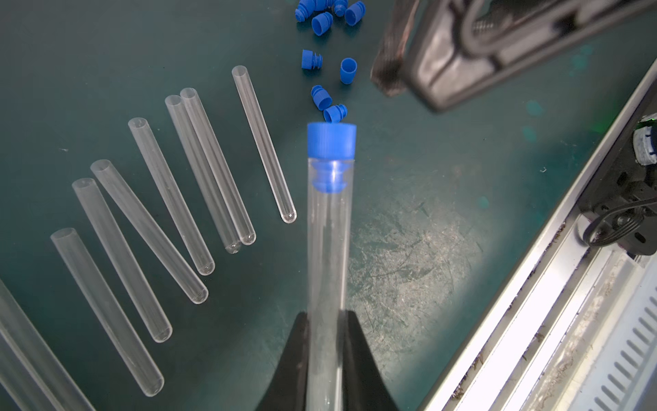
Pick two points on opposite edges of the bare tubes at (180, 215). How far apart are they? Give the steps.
Real span ≈ 15.8 cm
Endpoints: (134, 117), (209, 274)
Span in pixels = √((209 − 134)² + (274 − 117)²) = 174 px
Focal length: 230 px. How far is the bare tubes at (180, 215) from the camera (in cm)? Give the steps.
Depth = focal length × real span ÷ span in pixels = 230 × 15.8 ÷ 174 = 20.9 cm
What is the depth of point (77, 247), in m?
0.197
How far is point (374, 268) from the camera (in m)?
0.204
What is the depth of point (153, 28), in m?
0.236
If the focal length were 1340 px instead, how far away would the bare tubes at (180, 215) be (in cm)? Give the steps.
Depth = focal length × real span ÷ span in pixels = 1340 × 15.8 ÷ 174 = 121.7 cm
